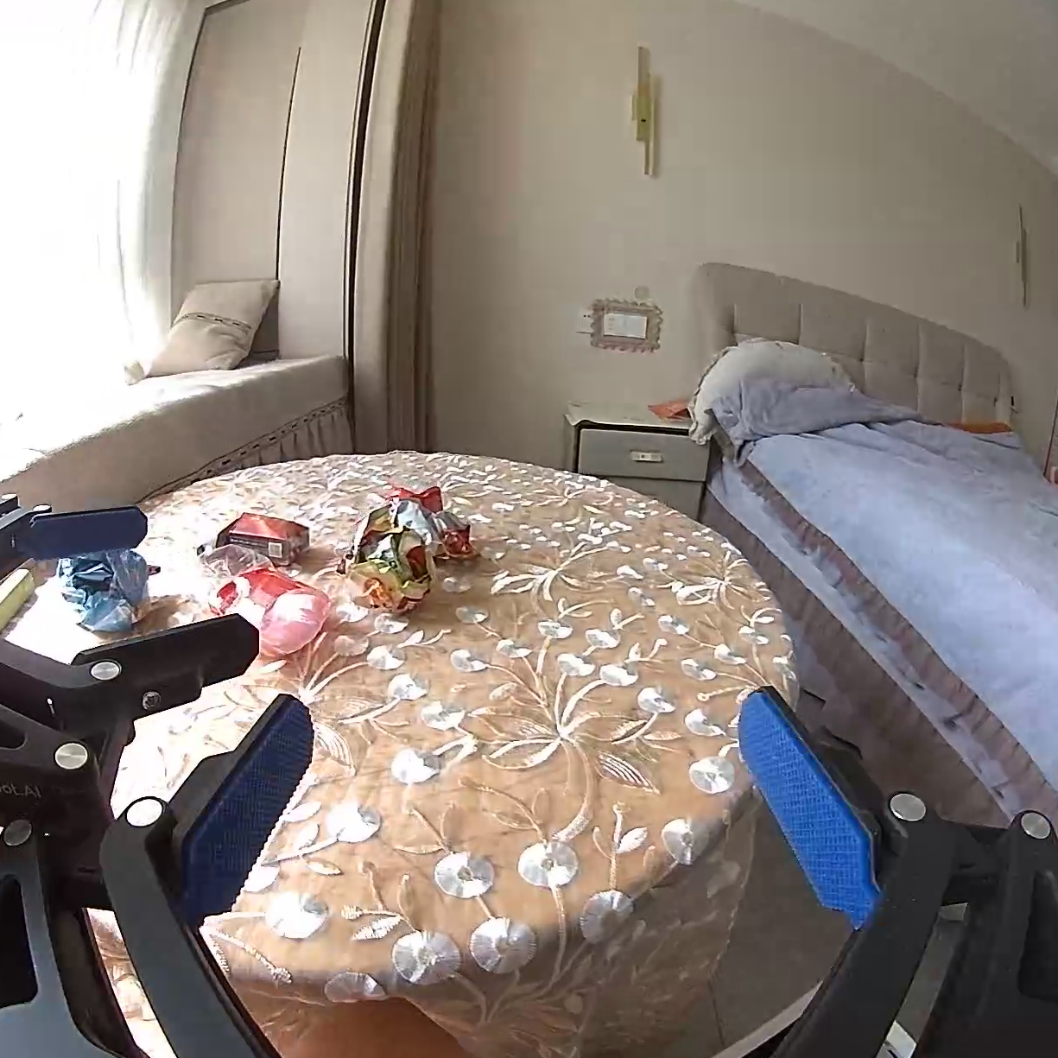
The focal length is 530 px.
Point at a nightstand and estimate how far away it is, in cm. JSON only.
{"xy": [620, 444], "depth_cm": 169.2}
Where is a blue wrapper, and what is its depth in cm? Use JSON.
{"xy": [102, 584], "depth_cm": 30.8}
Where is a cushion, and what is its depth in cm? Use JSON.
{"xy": [217, 319], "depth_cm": 135.7}
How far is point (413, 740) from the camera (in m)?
0.27
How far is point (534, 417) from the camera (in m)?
2.05
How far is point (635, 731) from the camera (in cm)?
28.4
